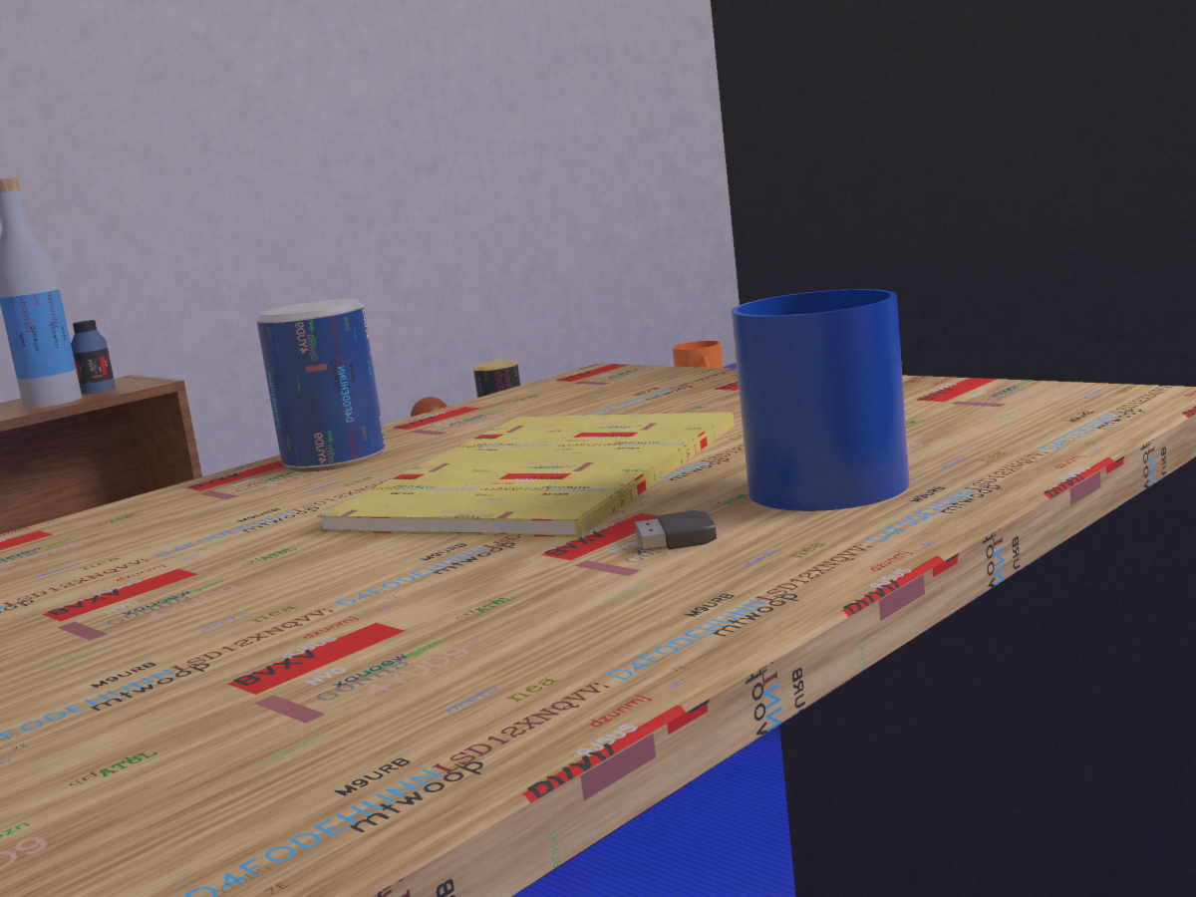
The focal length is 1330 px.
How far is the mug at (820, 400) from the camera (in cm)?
68.5
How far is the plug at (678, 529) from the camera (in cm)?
64.8
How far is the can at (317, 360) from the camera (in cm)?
91.0
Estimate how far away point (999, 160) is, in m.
1.151
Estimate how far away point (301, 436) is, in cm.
91.1
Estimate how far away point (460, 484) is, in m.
0.791
